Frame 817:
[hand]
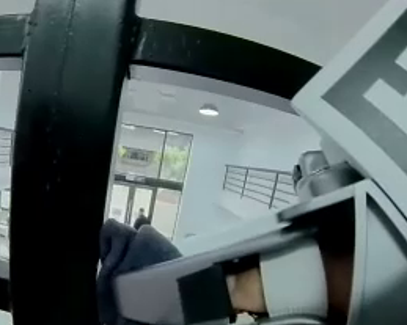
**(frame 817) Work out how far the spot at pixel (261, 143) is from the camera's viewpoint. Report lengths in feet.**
20.6 ft.

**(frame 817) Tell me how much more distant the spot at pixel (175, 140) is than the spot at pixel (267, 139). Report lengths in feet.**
5.5 ft.

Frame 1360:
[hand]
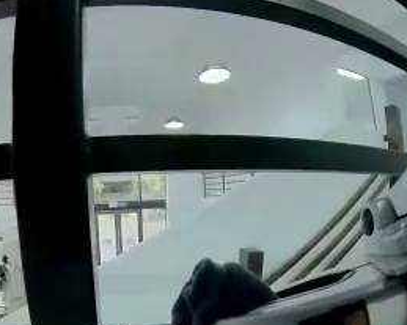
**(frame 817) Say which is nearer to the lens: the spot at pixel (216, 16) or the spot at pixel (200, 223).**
The spot at pixel (216, 16).

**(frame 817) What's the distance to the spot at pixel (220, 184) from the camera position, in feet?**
25.9 ft.

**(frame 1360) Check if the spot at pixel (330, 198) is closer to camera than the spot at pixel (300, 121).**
Yes.

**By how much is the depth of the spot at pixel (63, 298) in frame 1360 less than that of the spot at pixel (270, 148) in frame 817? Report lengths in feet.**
18.6 ft.

